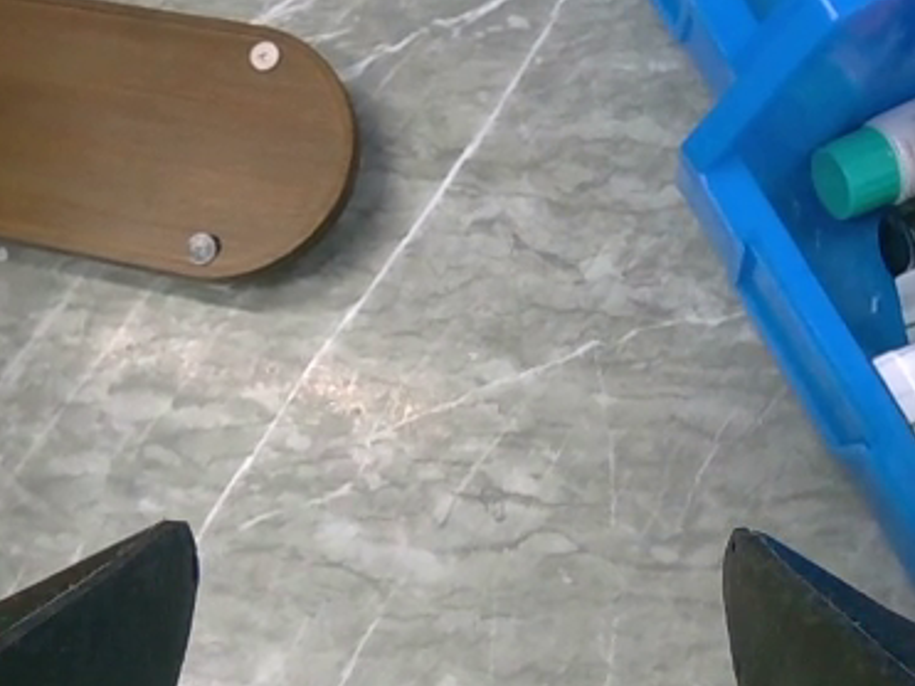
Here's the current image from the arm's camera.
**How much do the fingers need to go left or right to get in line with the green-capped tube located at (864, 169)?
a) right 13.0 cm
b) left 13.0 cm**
a)

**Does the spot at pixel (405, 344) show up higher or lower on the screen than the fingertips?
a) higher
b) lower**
a)

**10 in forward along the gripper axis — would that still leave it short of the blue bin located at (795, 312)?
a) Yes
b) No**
b)

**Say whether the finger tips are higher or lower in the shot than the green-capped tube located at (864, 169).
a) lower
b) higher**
a)

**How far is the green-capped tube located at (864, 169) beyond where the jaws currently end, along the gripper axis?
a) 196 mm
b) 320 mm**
a)

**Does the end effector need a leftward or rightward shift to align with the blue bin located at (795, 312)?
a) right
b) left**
a)

